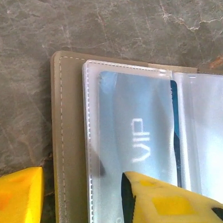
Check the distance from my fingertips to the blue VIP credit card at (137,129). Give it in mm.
37
